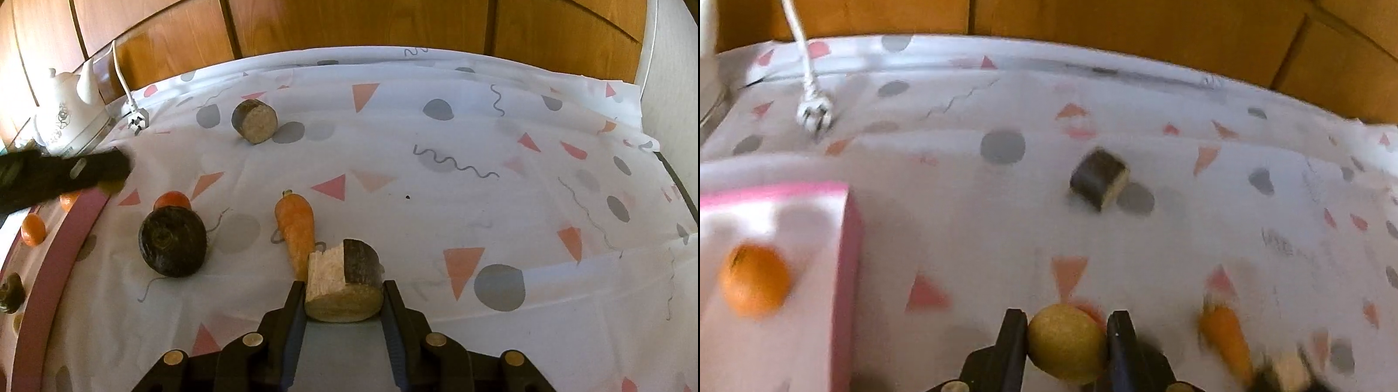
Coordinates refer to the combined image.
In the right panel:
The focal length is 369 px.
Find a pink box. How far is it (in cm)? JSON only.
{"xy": [844, 285], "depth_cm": 14.9}
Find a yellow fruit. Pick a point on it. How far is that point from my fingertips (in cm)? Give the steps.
Where the fingertips would meet: pixel (1063, 318), depth ≈ 13.1 cm
Yellow fruit: pixel (1067, 347), depth ≈ 10.5 cm
Ahead = object depth - fingertip depth = 10.5 - 13.1 = -2.6 cm
Right of the fingertips ≈ 0.1 cm
Down from the fingertips ≈ 0.2 cm
Straight-line distance = sqrt(ahead^2 + right^2 + down^2) = sqrt((-2.6)^2 + 0.1^2 + 0.2^2) = 2.6 cm
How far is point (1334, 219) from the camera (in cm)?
30.1
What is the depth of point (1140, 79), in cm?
37.1
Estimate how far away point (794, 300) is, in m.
0.153
